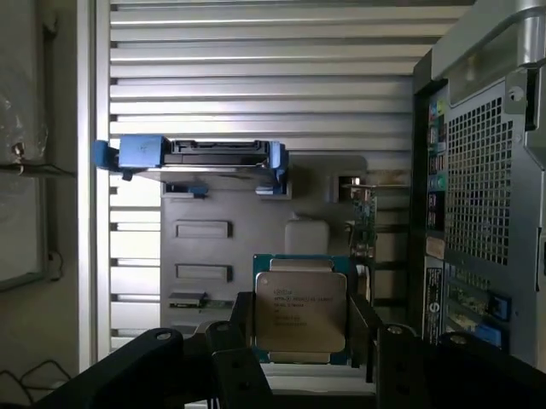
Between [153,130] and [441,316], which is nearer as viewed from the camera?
[441,316]

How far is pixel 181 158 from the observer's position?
0.682 feet

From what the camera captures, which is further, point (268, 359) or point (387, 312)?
point (387, 312)

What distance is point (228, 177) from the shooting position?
244 millimetres

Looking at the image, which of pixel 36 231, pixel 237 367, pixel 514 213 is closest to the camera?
pixel 237 367

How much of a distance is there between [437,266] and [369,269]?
10.2 cm

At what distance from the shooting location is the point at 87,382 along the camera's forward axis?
0.244ft

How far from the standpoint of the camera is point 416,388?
74mm

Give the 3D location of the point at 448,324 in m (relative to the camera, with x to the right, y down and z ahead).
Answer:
(0.170, 0.112, 0.322)

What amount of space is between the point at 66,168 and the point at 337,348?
1333 millimetres

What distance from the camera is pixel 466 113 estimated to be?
0.858 ft

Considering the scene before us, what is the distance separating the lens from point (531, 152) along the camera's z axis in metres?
0.193

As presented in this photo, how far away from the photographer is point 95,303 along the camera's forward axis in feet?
1.248

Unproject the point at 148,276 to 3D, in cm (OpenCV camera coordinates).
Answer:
(-13.7, 7.5, 37.0)

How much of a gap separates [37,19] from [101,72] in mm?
1107

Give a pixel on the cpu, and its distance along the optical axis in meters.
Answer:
(300, 311), 0.137 meters

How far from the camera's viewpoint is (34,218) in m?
1.119

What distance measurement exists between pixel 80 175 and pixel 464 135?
0.380 metres
